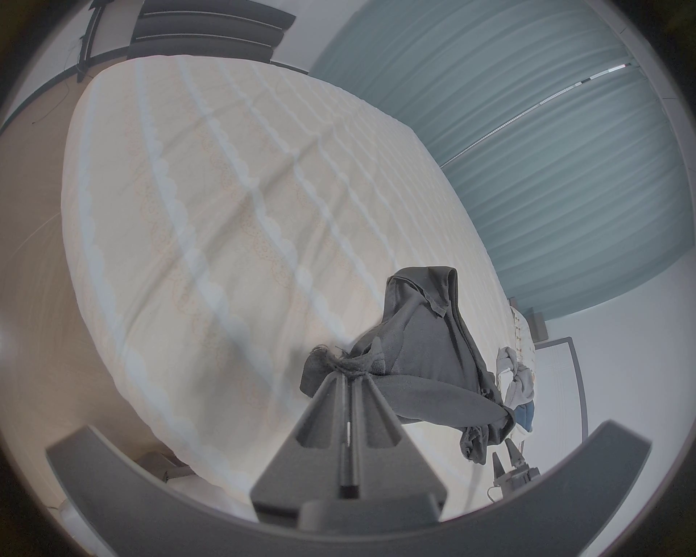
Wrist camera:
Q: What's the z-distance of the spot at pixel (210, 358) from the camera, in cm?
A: About 10.4 cm from the camera.
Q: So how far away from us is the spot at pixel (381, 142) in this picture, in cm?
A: The spot at pixel (381, 142) sits about 46.2 cm away.
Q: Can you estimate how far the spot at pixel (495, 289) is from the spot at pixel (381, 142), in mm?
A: About 912 mm apart.
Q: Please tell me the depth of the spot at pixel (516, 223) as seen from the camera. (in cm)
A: Roughly 110.7 cm from the viewpoint.
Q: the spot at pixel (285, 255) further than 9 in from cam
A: No.
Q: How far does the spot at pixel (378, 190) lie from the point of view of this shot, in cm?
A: Approximately 32.7 cm.
